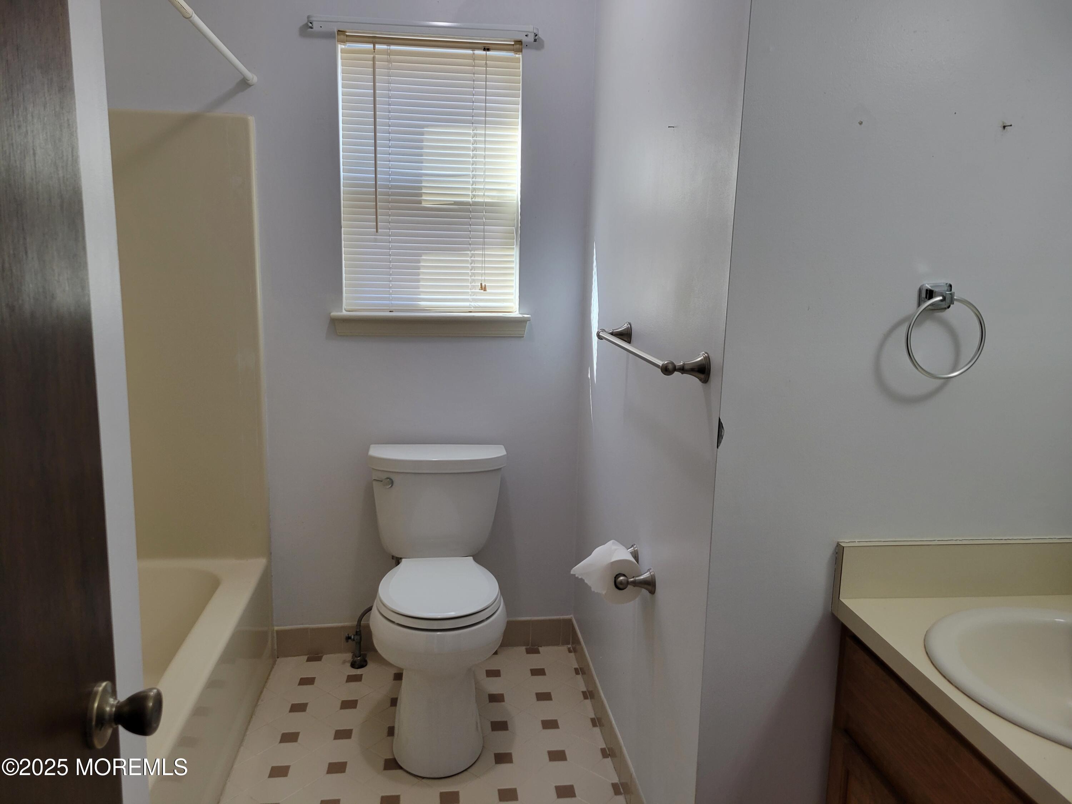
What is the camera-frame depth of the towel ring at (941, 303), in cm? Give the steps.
Edges: (945, 283), (945, 379)
Physical span across the view ≈ 17.0 cm
Apparent span = 379 − 283 = 96 px
Focal length ≈ 810 px
Depth = focal length × physical span ÷ apparent span = 810 × 17.0 ÷ 96 = 143.4 cm
